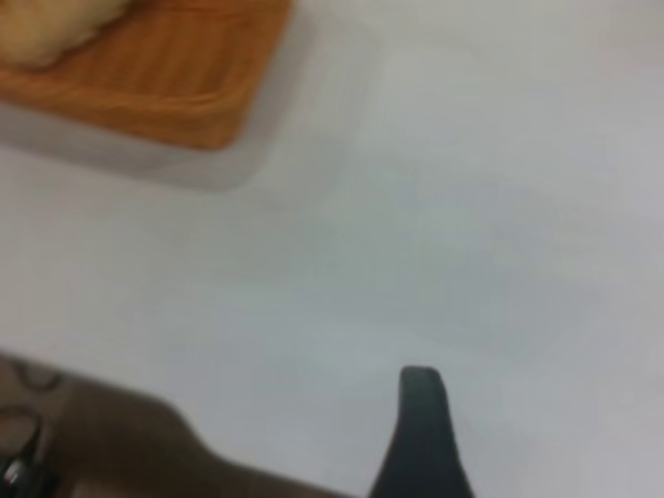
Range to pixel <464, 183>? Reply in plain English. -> It's about 19.4in away.
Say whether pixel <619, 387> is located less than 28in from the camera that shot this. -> yep
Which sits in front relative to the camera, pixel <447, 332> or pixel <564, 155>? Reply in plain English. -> The nearer one is pixel <447, 332>.
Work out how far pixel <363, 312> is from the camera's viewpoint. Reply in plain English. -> Roughly 17.4in from the viewpoint.
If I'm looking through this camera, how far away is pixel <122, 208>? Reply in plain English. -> Looks like 18.8in.
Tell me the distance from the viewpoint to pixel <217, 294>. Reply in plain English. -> 17.6in, roughly.
